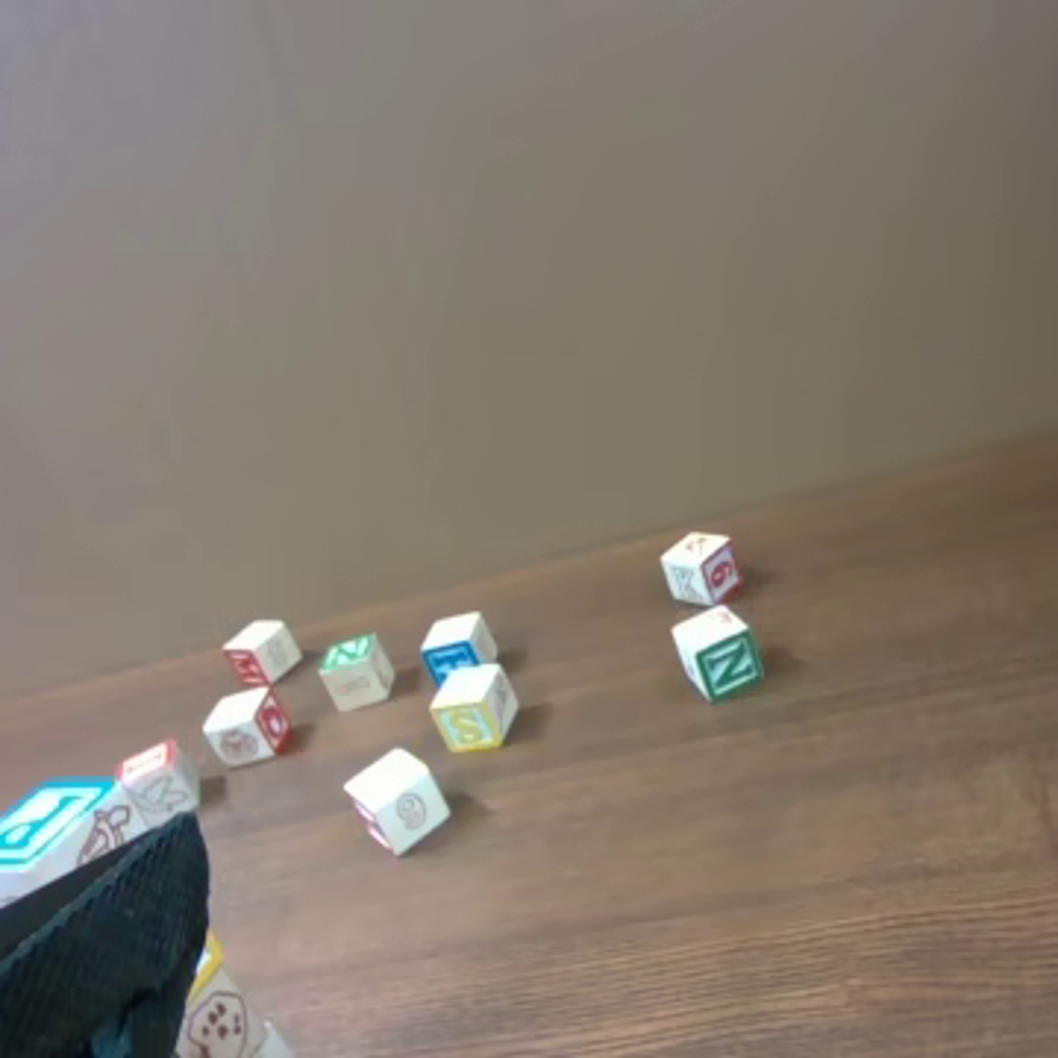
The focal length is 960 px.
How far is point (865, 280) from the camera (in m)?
0.580
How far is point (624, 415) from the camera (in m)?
0.622
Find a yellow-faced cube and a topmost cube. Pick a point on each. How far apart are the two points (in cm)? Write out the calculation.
Yellow-faced cube: at (477, 703), depth ≈ 46.5 cm
Topmost cube: at (697, 562), depth ≈ 53.0 cm
Difference across the image ≈ 12.8 cm
Depth difference = 53.0 − 46.5 = 6.5 cm
Distance = √(difference across the image² + depth difference²) = √(12.8² + 6.5²) = 14.4 cm
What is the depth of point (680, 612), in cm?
53.9
